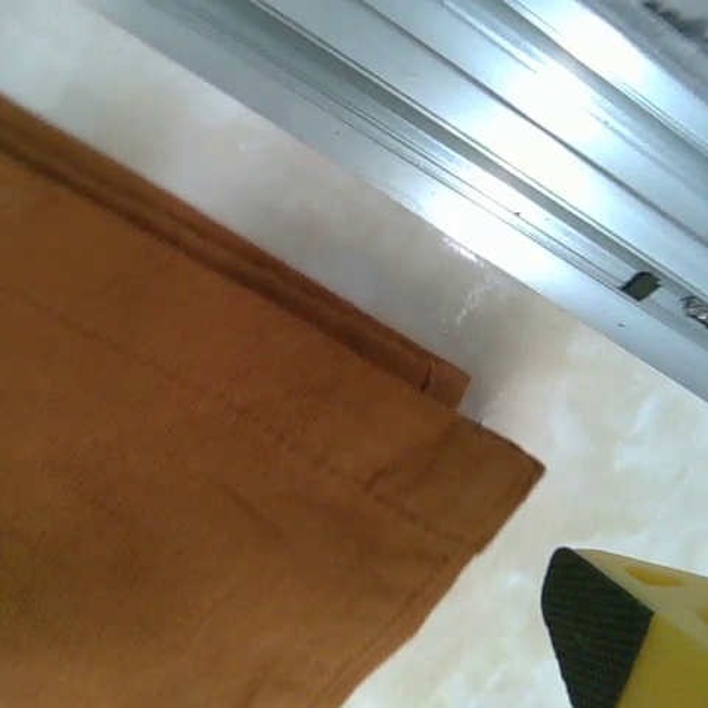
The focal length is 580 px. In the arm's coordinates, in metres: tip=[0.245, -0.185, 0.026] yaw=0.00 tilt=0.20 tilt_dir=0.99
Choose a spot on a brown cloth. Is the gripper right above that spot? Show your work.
Brown cloth: pixel (204, 471)
Where the gripper would land: (265, 524)
Error right in the image ~ -0.011 m
Error up in the image ~ 0.012 m
Image right, in the arm's axes = (cos(yaw), sin(yaw)) = (cos(0.00), sin(0.00)) = (1.000, 0.000)
Image up, in the arm's axes = (-sin(yaw), cos(yaw)) = (0.000, 1.000)
Move = error right * image right + error up * image up = -0.011 * (1.000, 0.000) + 0.012 * (0.000, 1.000) = (-0.011, 0.012) m
Goal = tip + move = (0.245, -0.185) + (-0.011, 0.012) = (0.234, -0.173) m
Distance to move = sqrt((-0.011)**2 + 0.012**2) = 0.016 m
Lined up (within 0.02 m)? 0.016 < 0.02, so yes
